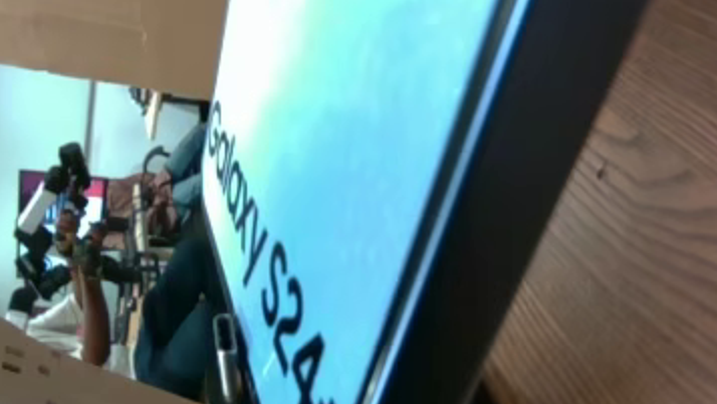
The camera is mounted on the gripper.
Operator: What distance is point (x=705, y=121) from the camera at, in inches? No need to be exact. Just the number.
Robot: 14
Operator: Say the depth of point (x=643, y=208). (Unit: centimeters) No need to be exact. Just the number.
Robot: 38
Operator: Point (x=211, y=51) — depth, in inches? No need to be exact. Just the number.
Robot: 30
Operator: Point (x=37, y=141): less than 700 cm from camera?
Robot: yes
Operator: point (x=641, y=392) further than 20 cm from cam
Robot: yes
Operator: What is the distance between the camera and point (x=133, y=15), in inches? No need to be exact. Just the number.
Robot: 29
